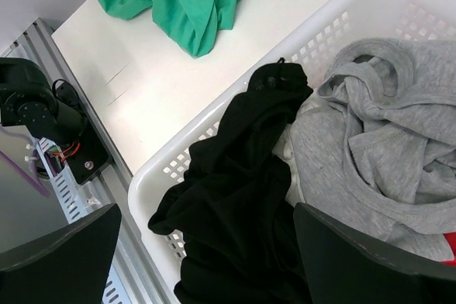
forward gap from the jaw tips along the tool axis to the white basket at (406, 12) (inches) = 8.2
the gray garment at (375, 154) separation from fingertips (inches) = 5.9
TCP lateral offset to the white basket at (406, 12) (inches; count left as positive) = -7.2
